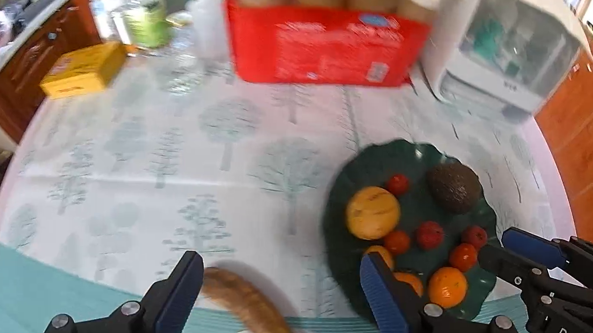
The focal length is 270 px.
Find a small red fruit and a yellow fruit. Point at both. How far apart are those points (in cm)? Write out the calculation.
Small red fruit: pixel (430, 234), depth ≈ 25.0 cm
Yellow fruit: pixel (372, 213), depth ≈ 24.1 cm
Gap across the image ≈ 7.8 cm
Depth gap = 25.0 − 24.1 = 0.9 cm
Total distance = √(gap across the image² + depth gap²) = √(7.8² + 0.9²) = 7.9 cm
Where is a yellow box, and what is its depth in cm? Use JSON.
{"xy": [82, 71], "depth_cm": 35.8}
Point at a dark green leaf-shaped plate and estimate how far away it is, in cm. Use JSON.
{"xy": [377, 163], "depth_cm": 30.7}
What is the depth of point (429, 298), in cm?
23.6
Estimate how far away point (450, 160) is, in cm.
30.4
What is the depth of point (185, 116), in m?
0.360
